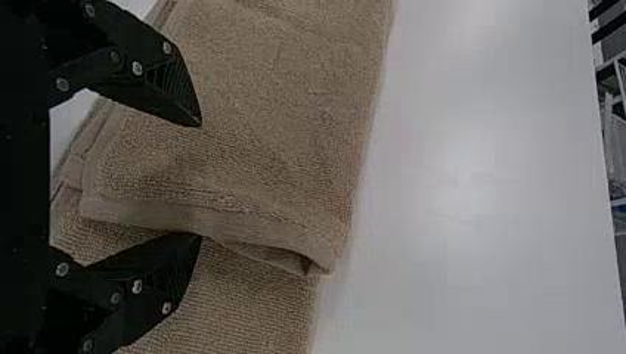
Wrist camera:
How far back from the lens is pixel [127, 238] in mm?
About 196 mm
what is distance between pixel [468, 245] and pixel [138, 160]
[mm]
About 255 mm
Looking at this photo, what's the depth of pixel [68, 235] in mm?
About 188 mm
